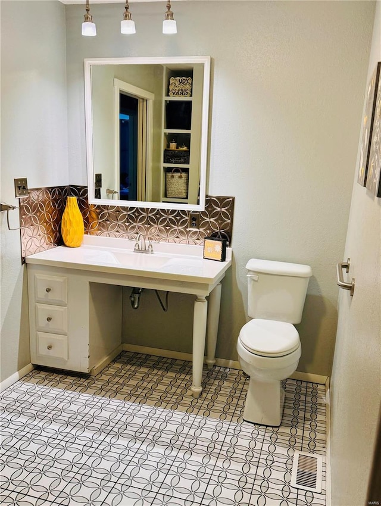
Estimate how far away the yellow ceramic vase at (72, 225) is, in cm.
313.7
